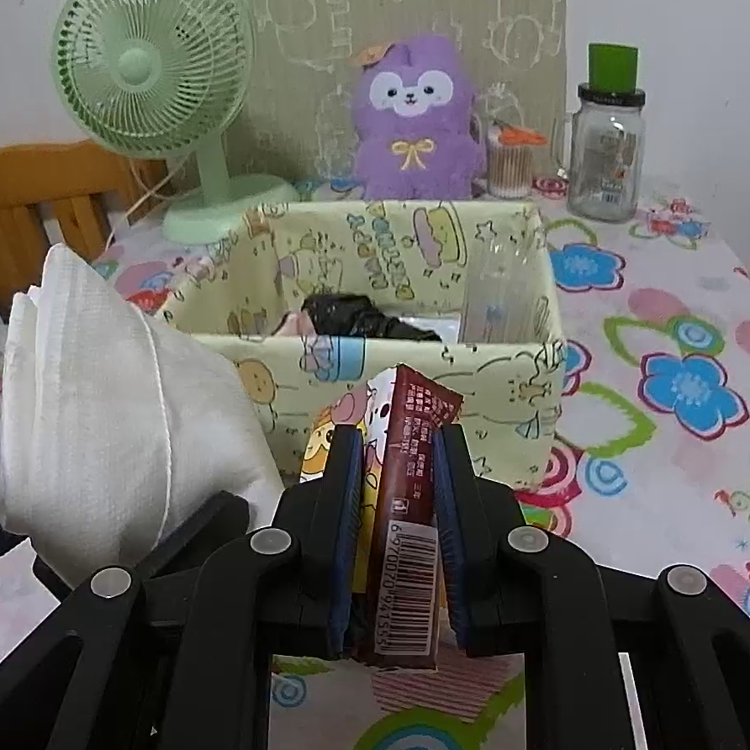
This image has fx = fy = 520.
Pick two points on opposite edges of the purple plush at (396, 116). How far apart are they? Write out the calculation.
Actual size ≈ 12.9 cm
Edge pixels: (354, 118), (471, 115)
Size in the image = √((471 - 354)² + (118 - 115)²) = 117 px
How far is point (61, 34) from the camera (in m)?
0.380
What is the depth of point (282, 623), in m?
0.064
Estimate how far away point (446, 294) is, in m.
0.354
